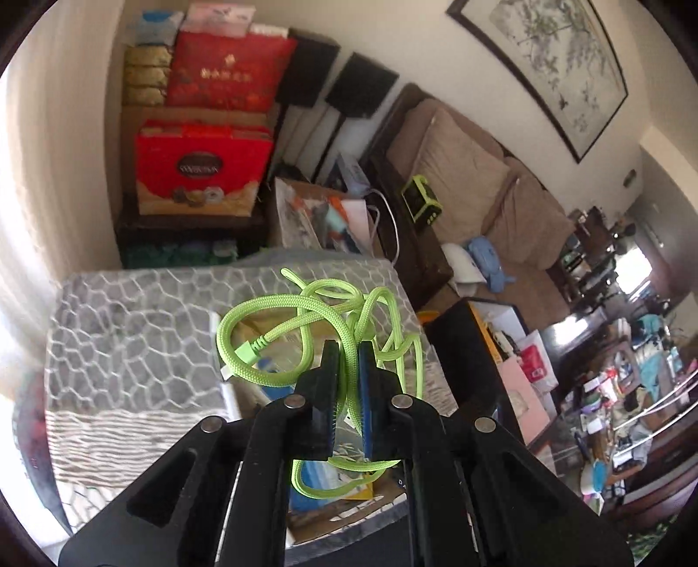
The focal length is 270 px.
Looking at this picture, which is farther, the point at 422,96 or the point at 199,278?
the point at 422,96

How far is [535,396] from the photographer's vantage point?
41.1cm

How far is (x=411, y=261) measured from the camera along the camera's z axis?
0.723 meters

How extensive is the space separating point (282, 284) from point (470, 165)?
3.225 feet

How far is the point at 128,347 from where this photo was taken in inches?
9.27

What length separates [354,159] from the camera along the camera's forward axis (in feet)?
3.597

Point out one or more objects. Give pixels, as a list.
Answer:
- tangled bright green braided cable [300,322]

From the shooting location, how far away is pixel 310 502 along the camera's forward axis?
20.2 centimetres

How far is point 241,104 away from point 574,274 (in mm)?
2815

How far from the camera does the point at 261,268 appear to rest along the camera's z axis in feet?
1.301

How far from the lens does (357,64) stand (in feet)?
2.171

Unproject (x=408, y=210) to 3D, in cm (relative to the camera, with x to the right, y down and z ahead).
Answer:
(18.5, -21.2, 77.7)

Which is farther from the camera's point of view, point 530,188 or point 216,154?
point 530,188

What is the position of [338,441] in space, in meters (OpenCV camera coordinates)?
(-0.009, 0.194, 0.286)

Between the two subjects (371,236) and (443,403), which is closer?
(443,403)

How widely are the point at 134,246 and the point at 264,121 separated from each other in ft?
1.521

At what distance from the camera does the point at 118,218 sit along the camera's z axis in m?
0.492

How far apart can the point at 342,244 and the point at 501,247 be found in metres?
1.088
